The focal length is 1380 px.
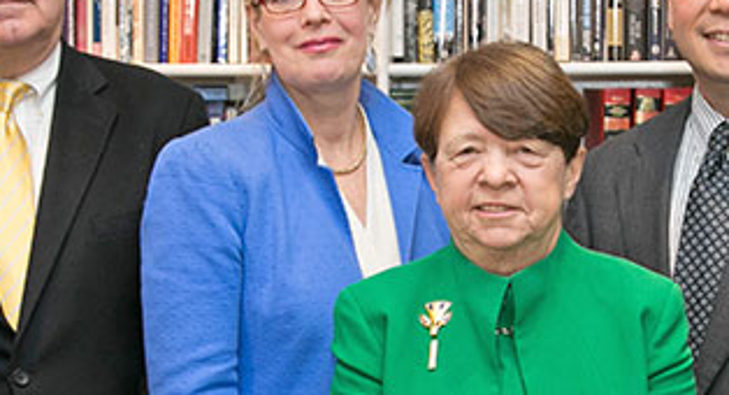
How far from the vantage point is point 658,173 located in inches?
75.7

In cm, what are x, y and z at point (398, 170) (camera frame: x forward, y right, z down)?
(188, 5, -4)

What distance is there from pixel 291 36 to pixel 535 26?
5.51ft

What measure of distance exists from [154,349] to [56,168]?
0.38m

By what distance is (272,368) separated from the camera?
5.76 ft

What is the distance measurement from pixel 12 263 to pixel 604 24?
1.84 metres

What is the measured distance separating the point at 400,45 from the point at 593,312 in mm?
1871

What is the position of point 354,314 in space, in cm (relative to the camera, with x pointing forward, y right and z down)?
(163, -1, 14)

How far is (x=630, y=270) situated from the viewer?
1655 millimetres

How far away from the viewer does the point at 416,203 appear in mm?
1853

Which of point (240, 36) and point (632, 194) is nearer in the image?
point (632, 194)

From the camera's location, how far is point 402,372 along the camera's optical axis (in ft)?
5.27

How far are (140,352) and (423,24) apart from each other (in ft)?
5.31

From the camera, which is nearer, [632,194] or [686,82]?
[632,194]

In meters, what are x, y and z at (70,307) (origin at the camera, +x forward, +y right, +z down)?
(1.94, -0.41, 0.15)

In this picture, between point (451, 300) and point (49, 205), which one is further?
point (49, 205)

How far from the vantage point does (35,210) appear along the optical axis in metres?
1.99

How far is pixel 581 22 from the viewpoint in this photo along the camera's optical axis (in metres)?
3.38

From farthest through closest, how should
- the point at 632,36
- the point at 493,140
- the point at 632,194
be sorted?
the point at 632,36
the point at 632,194
the point at 493,140

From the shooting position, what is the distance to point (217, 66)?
342cm

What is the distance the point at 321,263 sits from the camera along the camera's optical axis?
1769 millimetres

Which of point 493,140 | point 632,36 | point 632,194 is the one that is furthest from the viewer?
point 632,36

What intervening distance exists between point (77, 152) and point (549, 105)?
0.76 m
